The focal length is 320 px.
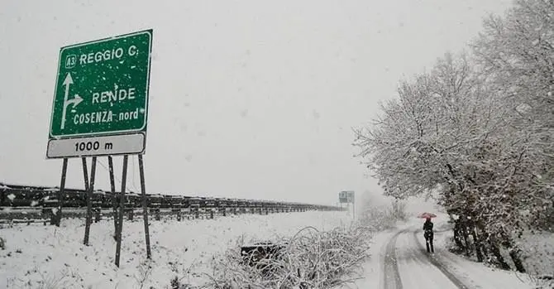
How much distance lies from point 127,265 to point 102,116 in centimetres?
416

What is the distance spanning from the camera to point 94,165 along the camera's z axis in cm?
929

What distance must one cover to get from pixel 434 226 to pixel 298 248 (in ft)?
106

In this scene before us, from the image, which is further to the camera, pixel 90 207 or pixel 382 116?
pixel 382 116

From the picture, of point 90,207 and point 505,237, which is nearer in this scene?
point 90,207

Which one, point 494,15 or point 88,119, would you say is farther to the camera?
point 494,15

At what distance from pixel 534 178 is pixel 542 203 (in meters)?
2.02

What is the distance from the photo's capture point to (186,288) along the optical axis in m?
8.30

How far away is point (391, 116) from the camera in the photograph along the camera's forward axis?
47.5 ft

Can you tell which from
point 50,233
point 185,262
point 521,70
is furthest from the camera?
point 521,70

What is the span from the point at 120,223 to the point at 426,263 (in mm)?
10203

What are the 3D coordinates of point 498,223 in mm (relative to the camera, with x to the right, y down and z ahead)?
(7460, 2677, 10727)

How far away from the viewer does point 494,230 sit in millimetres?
11016

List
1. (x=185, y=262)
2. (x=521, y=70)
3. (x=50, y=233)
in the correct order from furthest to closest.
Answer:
(x=521, y=70) > (x=185, y=262) > (x=50, y=233)

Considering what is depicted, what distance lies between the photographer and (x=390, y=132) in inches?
535

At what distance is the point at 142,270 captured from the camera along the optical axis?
8641 mm

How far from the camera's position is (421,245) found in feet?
57.8

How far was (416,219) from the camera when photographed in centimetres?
5506

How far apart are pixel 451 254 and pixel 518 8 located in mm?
12397

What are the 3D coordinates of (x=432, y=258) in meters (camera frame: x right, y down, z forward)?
(6.15, 4.50, 12.55)

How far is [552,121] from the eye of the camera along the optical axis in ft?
48.0

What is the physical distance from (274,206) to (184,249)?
22.6 meters

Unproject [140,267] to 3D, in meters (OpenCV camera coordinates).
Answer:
(-3.77, 3.39, 8.75)
